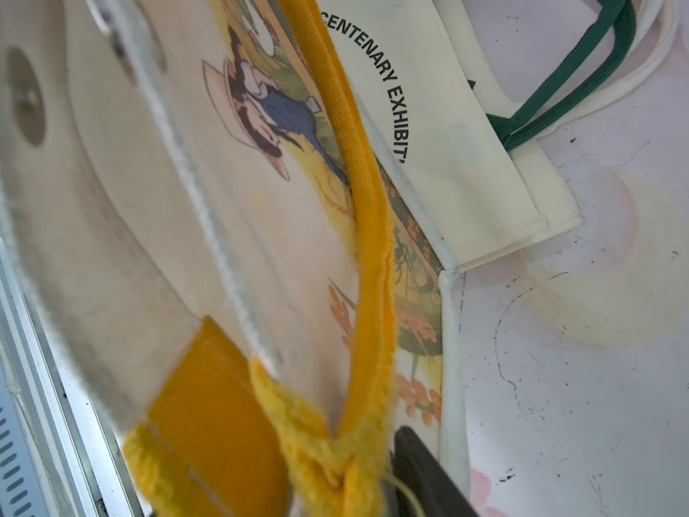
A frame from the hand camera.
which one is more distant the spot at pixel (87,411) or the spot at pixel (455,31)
the spot at pixel (455,31)
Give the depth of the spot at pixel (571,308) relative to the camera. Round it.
approx. 30 cm
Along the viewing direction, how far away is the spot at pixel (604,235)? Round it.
approx. 31 cm
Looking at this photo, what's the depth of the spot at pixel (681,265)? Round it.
approx. 31 cm
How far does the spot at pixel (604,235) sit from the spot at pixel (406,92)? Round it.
approx. 21 cm
